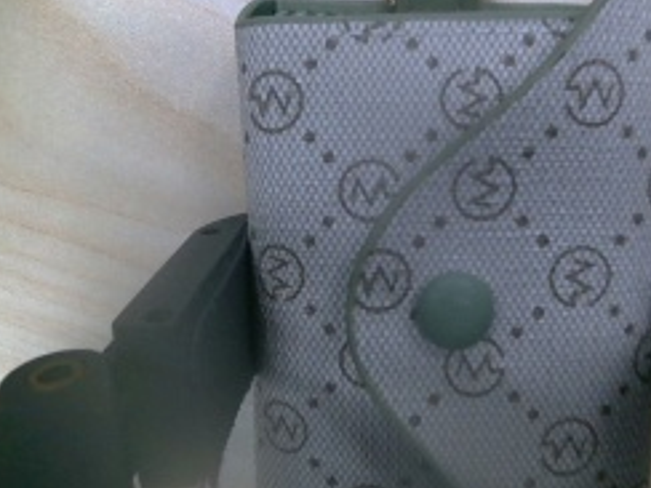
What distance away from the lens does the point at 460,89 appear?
0.245 feet

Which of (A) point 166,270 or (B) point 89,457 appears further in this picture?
(A) point 166,270

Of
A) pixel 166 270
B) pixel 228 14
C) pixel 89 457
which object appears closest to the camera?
pixel 89 457

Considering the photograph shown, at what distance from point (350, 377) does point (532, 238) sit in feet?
0.11

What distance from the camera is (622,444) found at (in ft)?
0.26

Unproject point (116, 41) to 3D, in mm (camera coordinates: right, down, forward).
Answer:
(-35, -35, 102)

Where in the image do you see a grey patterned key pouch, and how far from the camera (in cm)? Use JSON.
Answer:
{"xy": [457, 297], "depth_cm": 7.5}

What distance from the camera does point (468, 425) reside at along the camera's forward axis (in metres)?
0.08

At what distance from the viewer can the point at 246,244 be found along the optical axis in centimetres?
8.3

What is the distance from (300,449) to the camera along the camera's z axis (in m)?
0.09

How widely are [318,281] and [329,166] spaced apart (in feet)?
0.05

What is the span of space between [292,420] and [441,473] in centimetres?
2.3

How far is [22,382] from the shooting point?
0.219 ft

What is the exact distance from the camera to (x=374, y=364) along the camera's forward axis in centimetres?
7.8

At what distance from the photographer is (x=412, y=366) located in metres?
0.08

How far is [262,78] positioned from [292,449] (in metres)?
0.05

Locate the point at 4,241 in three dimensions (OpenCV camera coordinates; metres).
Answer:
(-0.058, -0.001, 0.112)

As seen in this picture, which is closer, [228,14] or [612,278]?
[612,278]
